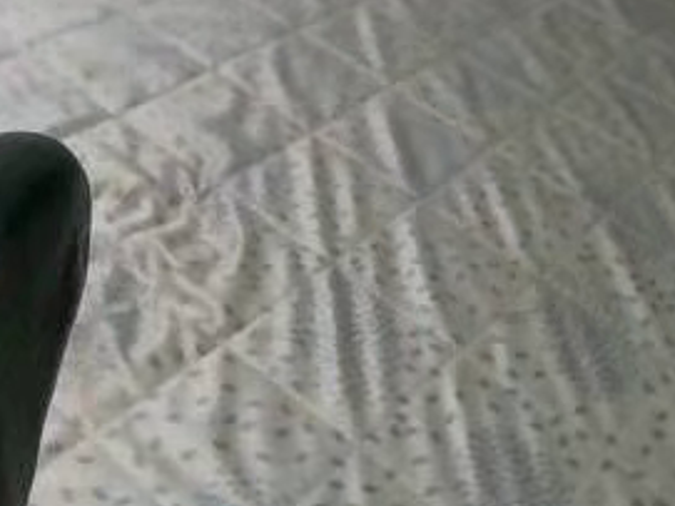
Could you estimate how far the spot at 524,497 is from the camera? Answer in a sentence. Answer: In camera coordinates, the spot at 524,497 has a depth of 54.1 cm.
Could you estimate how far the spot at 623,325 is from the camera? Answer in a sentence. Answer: In camera coordinates, the spot at 623,325 has a depth of 64.7 cm.
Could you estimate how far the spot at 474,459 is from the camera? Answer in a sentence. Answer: In camera coordinates, the spot at 474,459 has a depth of 55.0 cm.
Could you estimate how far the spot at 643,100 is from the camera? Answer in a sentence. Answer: In camera coordinates, the spot at 643,100 has a depth of 84.6 cm.
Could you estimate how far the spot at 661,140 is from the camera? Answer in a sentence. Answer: In camera coordinates, the spot at 661,140 has a depth of 80.7 cm.
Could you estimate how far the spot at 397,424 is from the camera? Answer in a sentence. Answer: In camera coordinates, the spot at 397,424 has a depth of 55.5 cm.
